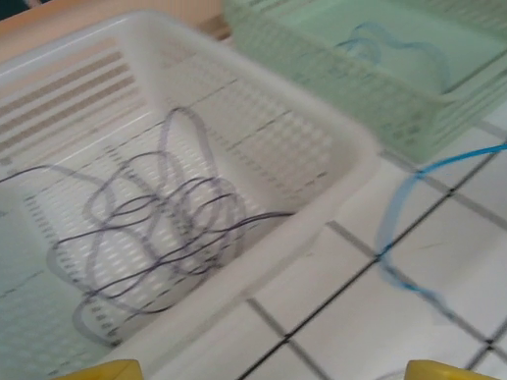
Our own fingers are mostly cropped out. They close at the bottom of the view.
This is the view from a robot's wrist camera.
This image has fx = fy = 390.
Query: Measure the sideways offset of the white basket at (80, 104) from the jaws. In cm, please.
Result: Best guess: 20.9 centimetres to the left.
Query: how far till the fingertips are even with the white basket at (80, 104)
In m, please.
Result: The white basket at (80, 104): 0.372 metres.
